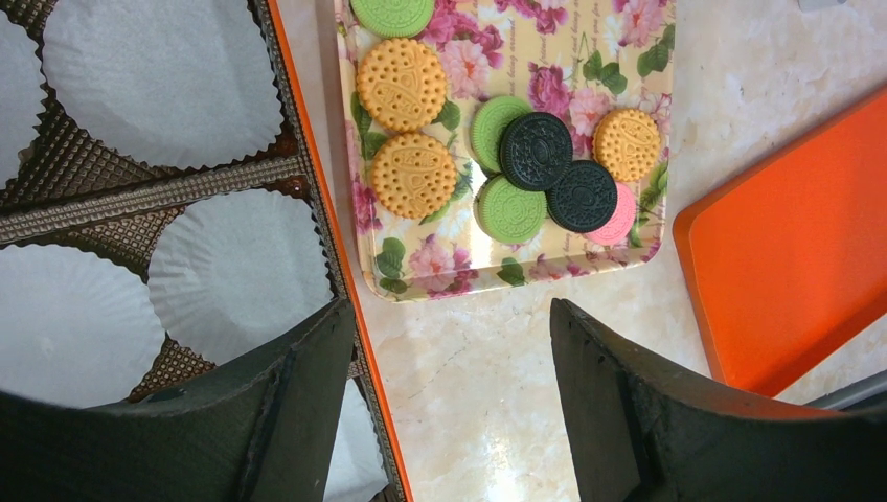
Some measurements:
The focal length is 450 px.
Measured left/right from the fingertips, the flower-printed rectangular tray seen at (460,256) sits 6 millimetres to the right.
From the fingertips, the distance to the small round embossed cookies seen at (502,147) comes to 139 millimetres.
Along where the gripper points, the separation between its tips and the flower-printed rectangular tray seen at (460,256) is 100 millimetres.
